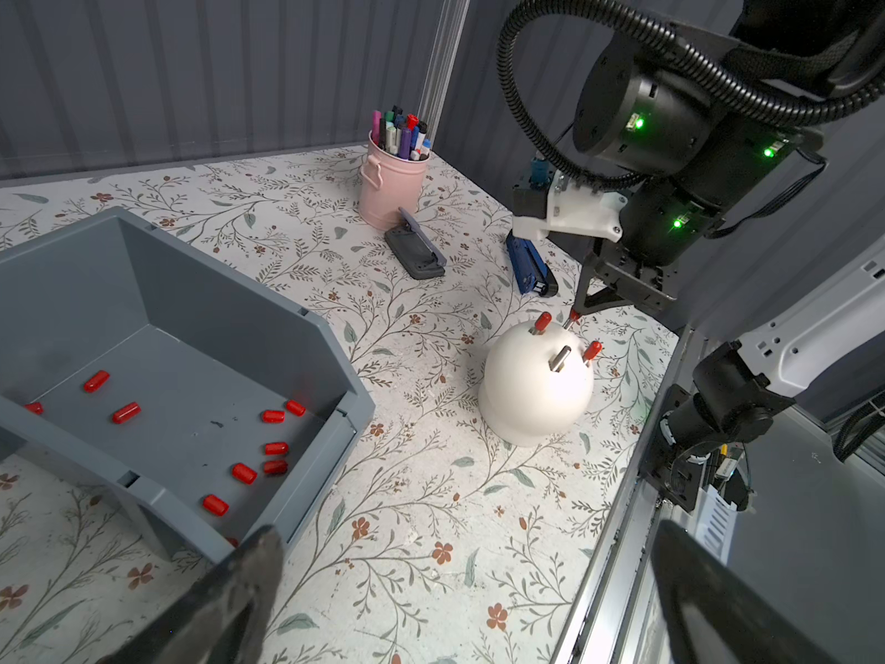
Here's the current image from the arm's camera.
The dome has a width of 113 millimeters.
